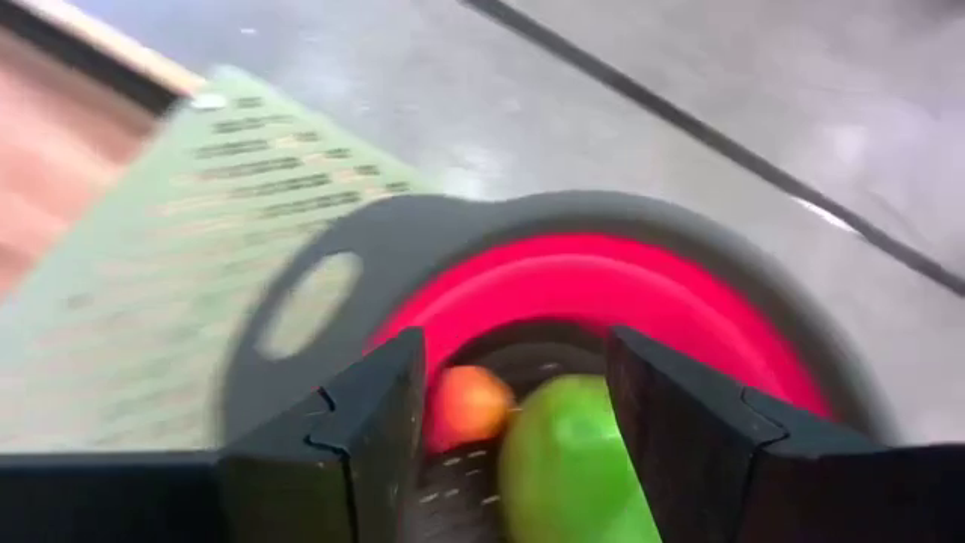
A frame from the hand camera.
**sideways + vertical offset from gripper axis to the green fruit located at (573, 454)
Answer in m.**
Move 0.018 m to the right and 0.049 m down.

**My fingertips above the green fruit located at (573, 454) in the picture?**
Yes.

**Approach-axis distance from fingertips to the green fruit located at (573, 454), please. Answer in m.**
Around 0.023 m to go.

